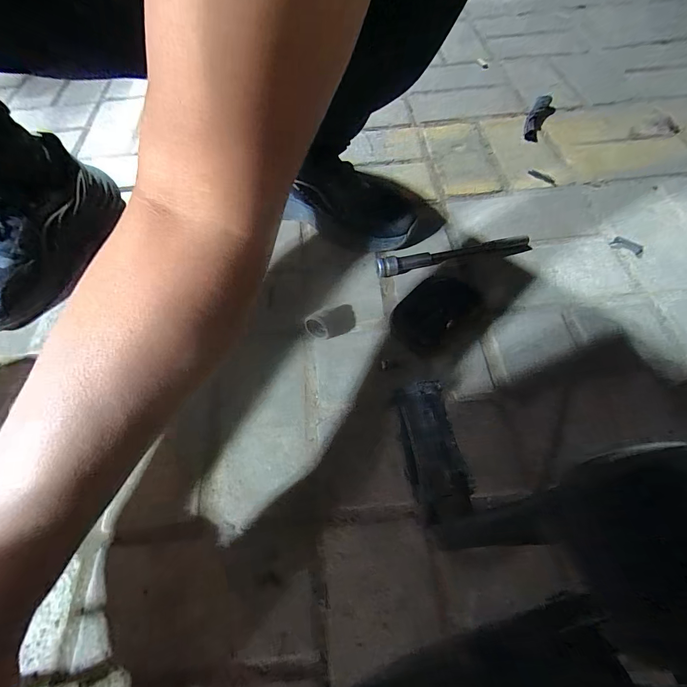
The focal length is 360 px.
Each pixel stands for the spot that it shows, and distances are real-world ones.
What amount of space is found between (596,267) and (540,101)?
1.217ft

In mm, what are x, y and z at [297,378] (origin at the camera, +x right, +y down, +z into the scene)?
(-51, 38, 398)

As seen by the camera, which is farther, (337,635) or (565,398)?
(565,398)

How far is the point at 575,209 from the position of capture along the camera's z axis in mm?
505

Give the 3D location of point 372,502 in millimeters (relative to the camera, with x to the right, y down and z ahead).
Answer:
(26, 142, 324)

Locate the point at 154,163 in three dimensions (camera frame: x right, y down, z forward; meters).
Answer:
(-0.096, -0.091, 0.183)

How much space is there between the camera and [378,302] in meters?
0.441

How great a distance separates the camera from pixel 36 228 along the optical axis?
1.421 ft

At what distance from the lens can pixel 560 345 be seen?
0.399 meters

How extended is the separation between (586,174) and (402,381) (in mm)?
447

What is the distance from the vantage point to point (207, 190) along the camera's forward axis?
0.571 feet

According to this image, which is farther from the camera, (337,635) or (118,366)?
(337,635)

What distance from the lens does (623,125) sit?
611 mm

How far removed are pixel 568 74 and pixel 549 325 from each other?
24.82 inches

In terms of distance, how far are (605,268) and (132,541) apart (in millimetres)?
595

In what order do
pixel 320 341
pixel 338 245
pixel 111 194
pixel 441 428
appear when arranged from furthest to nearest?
1. pixel 111 194
2. pixel 338 245
3. pixel 320 341
4. pixel 441 428

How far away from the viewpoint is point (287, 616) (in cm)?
28.8

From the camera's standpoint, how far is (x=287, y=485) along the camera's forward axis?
339mm

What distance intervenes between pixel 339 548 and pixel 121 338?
0.246 m

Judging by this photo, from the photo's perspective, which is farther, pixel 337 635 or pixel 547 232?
pixel 547 232

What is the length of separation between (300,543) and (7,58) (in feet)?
1.718

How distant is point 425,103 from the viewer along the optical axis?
66.0cm

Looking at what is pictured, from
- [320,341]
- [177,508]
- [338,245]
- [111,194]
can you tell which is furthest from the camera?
[111,194]
